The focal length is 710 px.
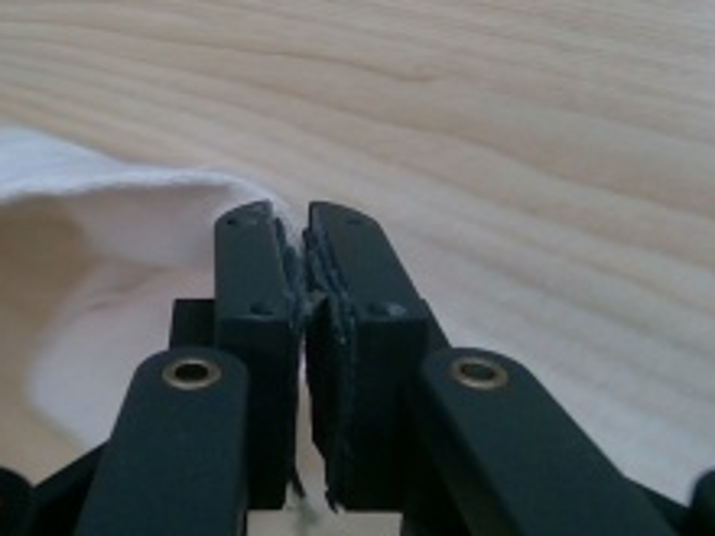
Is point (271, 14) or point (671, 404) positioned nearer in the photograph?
point (671, 404)

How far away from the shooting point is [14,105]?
0.209 metres

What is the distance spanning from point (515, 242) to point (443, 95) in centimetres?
4.6

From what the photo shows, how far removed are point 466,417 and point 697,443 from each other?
3.59 inches

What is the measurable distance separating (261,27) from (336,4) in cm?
2.3

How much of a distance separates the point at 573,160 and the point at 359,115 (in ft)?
0.174

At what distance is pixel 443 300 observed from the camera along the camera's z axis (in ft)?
0.519

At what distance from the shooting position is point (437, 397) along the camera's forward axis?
0.067 meters

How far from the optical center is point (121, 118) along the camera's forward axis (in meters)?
0.199

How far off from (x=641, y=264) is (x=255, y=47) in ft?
0.392

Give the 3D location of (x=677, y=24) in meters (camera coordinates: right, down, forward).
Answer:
(0.078, -0.061, 0.186)

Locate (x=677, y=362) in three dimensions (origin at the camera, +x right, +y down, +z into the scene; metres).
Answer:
(0.059, 0.017, 0.146)

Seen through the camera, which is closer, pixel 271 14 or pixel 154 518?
pixel 154 518

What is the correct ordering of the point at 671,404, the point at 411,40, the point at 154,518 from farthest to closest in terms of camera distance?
the point at 411,40 > the point at 671,404 > the point at 154,518

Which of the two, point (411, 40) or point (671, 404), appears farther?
point (411, 40)

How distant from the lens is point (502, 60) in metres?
0.189

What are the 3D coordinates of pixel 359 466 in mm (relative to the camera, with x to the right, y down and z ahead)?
(0, 20, 75)

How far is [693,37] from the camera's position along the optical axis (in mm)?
183

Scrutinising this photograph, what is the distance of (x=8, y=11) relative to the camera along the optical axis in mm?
234

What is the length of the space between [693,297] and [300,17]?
12.8 cm

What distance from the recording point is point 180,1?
0.221 m

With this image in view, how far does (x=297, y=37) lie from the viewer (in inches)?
8.06

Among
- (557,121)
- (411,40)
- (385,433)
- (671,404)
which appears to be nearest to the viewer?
(385,433)
